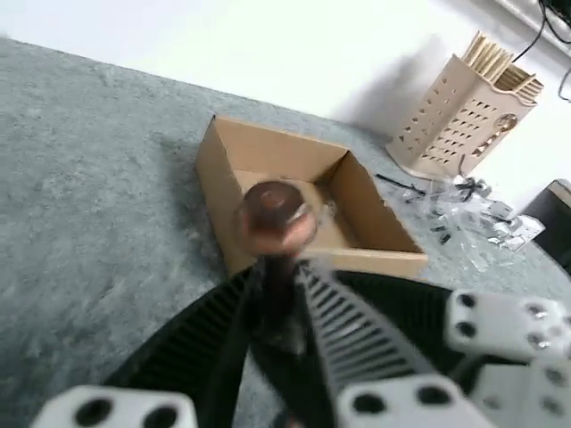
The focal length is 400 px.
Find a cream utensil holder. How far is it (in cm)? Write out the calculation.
Position in the image: (464, 116)
Edges: (423, 177), (492, 83)
Size in the image = sqrt((492 - 423)^2 + (177 - 83)^2) = 117 px
True size ≈ 15.2 cm
Distance = focal length * true size / size in the image = 400 * 15.2 / 117 = 52.0 cm
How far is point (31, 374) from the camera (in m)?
0.181
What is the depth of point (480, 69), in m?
0.536
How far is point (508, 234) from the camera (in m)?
0.550
